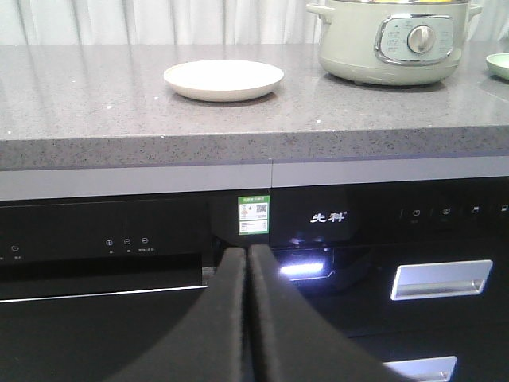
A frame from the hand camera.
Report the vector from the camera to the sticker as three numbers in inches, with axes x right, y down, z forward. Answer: (0.4, 1.8, 21.9)
